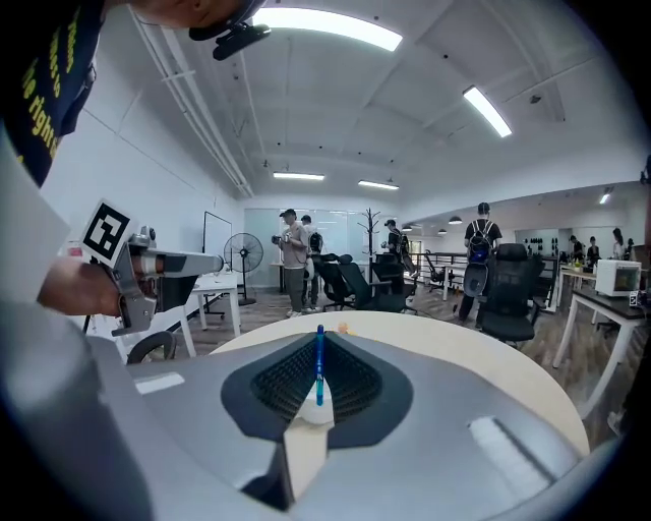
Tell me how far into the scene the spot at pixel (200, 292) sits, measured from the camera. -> around 107.4 cm
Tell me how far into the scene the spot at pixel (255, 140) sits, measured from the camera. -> around 284.7 cm
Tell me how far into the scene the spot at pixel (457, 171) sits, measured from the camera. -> around 292.3 cm
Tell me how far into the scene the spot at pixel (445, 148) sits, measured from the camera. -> around 276.9 cm
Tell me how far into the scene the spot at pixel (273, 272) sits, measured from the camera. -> around 441.6 cm
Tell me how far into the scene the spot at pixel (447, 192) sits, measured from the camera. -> around 335.9 cm
